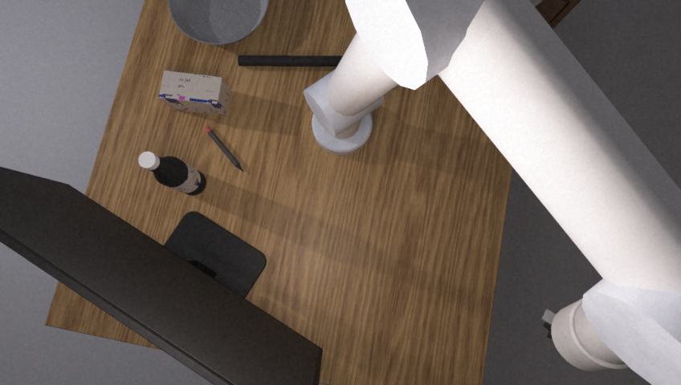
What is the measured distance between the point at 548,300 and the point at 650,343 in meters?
1.533

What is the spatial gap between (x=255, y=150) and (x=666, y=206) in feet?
2.604

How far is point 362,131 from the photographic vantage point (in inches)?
35.90

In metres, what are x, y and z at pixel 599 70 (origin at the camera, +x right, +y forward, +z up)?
(1.187, 1.818, 0.558)

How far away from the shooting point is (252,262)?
0.888m

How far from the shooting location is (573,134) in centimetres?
27.9

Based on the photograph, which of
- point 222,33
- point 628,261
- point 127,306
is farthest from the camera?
point 222,33

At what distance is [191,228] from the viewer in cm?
89.8

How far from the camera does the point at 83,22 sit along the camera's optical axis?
181.7cm

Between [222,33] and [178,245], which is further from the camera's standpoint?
[222,33]

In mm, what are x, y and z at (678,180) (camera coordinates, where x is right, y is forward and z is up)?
(1489, 1744, 51)

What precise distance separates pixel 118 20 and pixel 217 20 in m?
1.161

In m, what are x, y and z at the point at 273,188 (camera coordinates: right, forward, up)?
(-0.156, 0.924, 0.010)

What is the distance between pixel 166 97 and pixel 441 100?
25.00 inches

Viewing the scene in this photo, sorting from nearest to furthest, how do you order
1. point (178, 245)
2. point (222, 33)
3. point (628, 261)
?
1. point (628, 261)
2. point (178, 245)
3. point (222, 33)

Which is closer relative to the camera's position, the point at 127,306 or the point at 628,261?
the point at 628,261

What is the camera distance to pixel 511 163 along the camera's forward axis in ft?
1.068

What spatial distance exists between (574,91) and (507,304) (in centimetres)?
157.1

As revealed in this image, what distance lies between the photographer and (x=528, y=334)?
5.368ft

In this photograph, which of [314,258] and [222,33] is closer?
[314,258]

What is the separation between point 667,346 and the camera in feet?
0.934

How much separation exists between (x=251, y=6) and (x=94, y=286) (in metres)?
0.800

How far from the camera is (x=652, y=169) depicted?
0.927 ft
